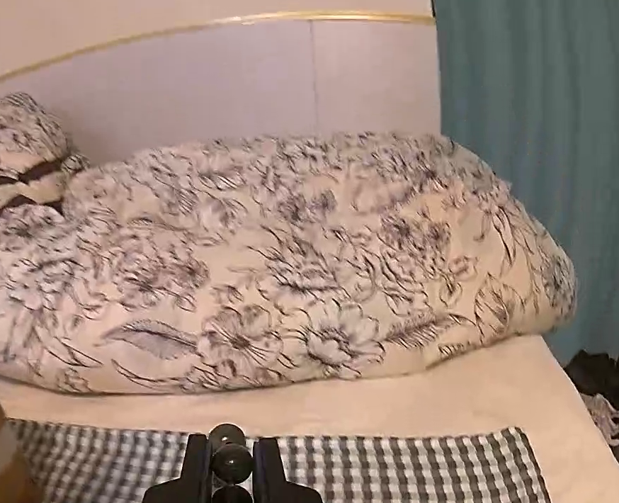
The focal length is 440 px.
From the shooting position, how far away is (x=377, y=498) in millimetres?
369

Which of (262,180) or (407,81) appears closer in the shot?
(262,180)

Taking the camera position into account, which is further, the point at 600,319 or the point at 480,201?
the point at 600,319

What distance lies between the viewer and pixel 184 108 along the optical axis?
1.158 metres

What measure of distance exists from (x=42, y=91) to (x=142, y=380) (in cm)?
111.8

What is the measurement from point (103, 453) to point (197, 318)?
0.669 feet

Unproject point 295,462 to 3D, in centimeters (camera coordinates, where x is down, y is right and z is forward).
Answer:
(21.9, -0.9, 41.9)

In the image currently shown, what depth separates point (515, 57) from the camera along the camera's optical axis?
1.088 metres

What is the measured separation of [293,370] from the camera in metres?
0.529

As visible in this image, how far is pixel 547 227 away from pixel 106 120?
138.2cm

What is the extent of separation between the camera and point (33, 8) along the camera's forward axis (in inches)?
41.09

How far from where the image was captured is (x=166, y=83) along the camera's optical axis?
113.4cm

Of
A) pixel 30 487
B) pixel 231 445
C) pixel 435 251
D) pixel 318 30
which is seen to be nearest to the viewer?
pixel 231 445

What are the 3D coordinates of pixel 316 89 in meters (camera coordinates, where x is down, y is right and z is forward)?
(-0.439, 0.031, 1.130)

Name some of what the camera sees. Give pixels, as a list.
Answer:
- bead bracelet (232, 499)

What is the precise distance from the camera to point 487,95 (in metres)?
1.137

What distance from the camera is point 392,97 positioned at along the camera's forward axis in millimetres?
1127

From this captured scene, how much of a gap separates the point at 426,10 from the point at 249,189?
2.528ft
